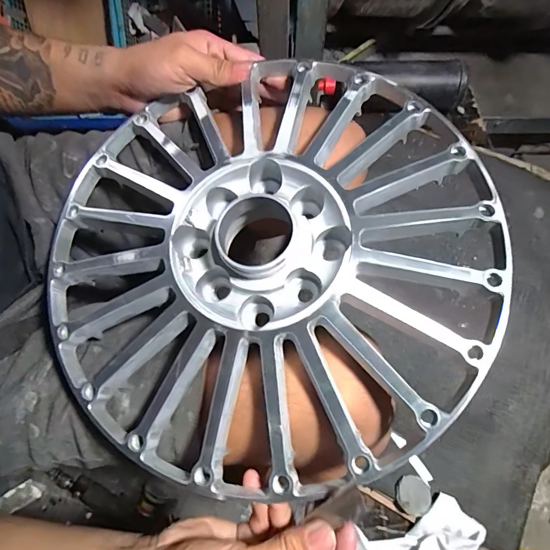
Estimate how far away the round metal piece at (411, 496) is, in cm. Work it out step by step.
Endpoints: (414, 475), (414, 518)
True size ≈ 6.0 cm
Size in the image = 518 - 475 = 43 px
Focal length ≈ 360 px
Distance from the camera = focal length * true size / size in the image = 360 * 6.0 / 43 = 50.2 cm
